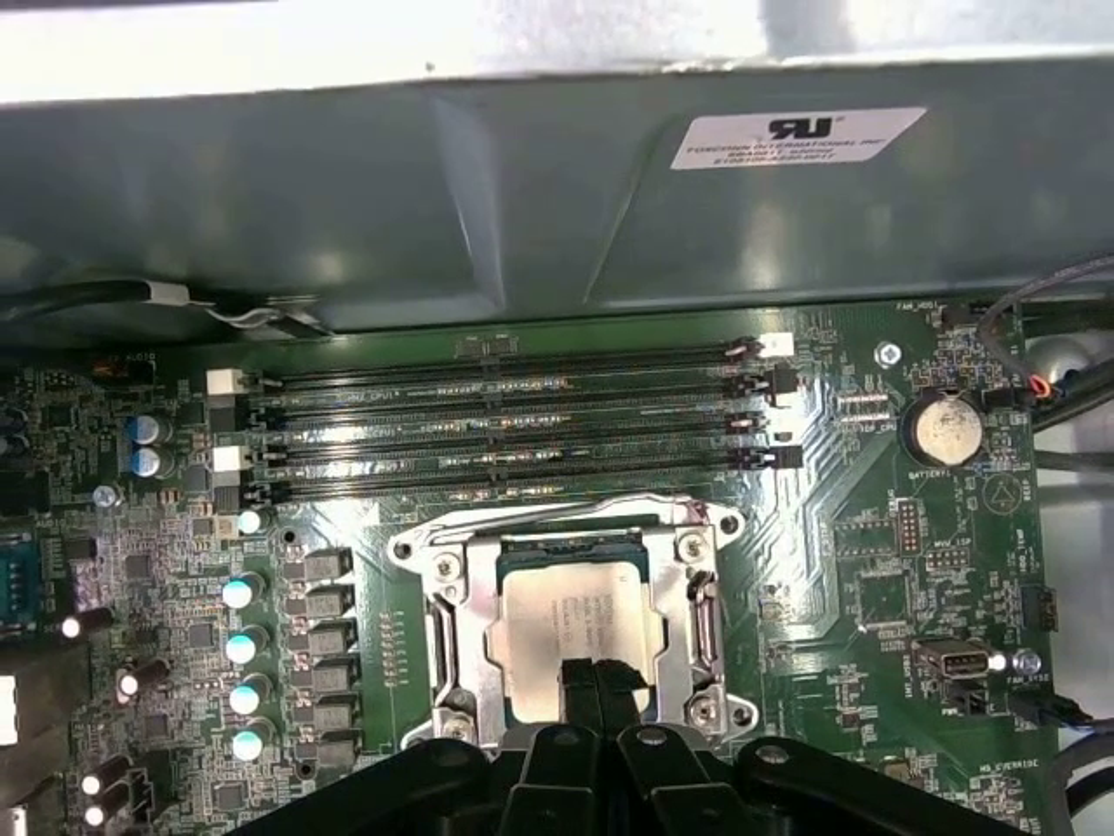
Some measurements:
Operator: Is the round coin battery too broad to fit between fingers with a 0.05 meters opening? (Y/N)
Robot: N
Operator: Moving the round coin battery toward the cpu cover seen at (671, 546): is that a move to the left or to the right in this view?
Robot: left
